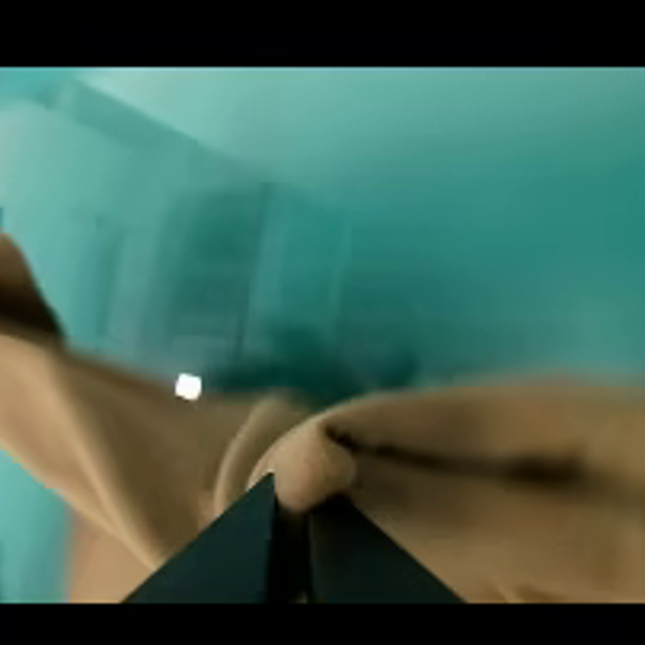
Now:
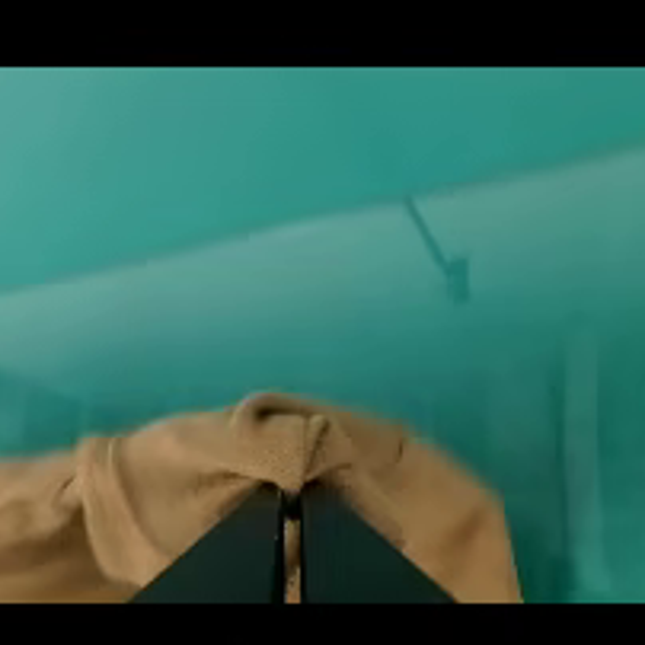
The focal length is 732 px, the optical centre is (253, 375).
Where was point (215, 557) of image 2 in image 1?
on the gripper
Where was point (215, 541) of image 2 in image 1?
on the gripper
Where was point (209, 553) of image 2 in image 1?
on the gripper
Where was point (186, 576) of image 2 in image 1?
on the gripper
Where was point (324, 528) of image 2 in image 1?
on the gripper
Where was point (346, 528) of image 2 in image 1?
on the gripper
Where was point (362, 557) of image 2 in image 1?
on the gripper
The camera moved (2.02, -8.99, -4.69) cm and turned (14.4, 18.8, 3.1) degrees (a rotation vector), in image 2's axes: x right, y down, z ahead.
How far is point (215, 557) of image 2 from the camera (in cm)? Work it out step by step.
In image 1: it moves with the camera, so can't triangulate
Estimated depth ≈ 14.4 cm
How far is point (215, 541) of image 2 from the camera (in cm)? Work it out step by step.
In image 1: it moves with the camera, so can't triangulate
Estimated depth ≈ 15.2 cm
